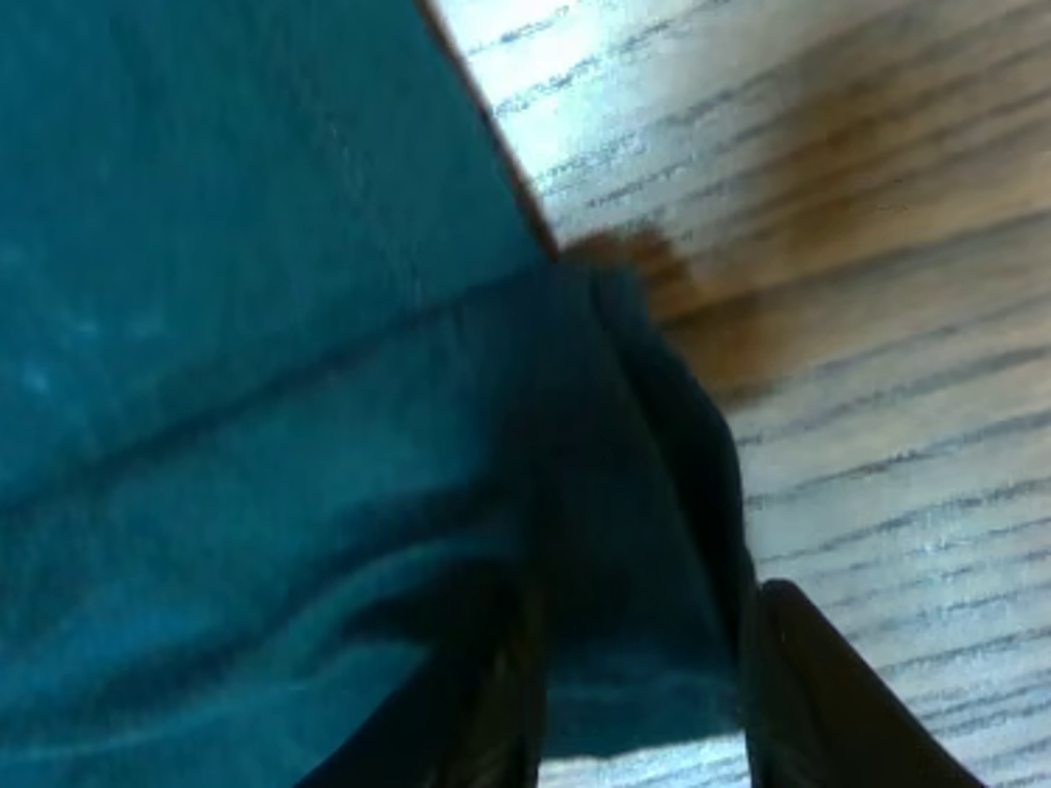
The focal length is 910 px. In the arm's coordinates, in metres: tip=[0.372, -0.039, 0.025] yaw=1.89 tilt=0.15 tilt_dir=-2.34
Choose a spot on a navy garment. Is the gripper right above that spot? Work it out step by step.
Navy garment: pixel (208, 408)
Where the gripper would land: (653, 498)
Offset right in the image: about -0.064 m
Offset up in the image: about 0.008 m
Image right, in the arm's axes = (cos(yaw), sin(yaw)) = (cos(1.89), sin(1.89)) = (-0.314, 0.949)
Image up, in the arm's axes = (-sin(yaw), cos(yaw)) = (-0.949, -0.314)
Move = offset right * image right + offset up * image up = -0.064 * (-0.314, 0.949) + 0.008 * (-0.949, -0.314) = (0.013, -0.063) m
Target = tip + move = (0.372, -0.039) + (0.013, -0.063) = (0.385, -0.102) m
Distance to move = sqrt(0.013^2 + (-0.063)^2) = 0.064 m
Lined up (within 0.02 m)? 0.064 >= 0.02, so no
